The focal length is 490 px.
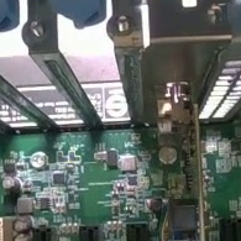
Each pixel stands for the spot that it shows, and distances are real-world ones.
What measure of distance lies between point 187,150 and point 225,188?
0.024m

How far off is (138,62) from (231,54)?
2.4 cm

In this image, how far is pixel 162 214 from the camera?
214 mm

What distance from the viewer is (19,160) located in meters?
0.223

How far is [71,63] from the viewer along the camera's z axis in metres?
0.131

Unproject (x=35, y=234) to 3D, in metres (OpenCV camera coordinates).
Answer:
(-0.037, 0.050, 0.212)

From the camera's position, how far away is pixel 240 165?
21.6cm

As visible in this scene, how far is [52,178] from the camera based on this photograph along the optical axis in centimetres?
22.1

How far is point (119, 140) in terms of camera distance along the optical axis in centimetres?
22.2

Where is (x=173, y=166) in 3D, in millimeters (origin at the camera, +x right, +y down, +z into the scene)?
(24, 21, 218)

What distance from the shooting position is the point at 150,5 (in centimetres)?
11.6

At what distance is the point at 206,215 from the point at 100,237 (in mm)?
48

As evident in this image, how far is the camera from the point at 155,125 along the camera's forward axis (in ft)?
0.722

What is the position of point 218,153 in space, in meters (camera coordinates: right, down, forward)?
(0.044, 0.015, 0.218)

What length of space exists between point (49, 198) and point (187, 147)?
6.6 centimetres

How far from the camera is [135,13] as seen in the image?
11.6 cm
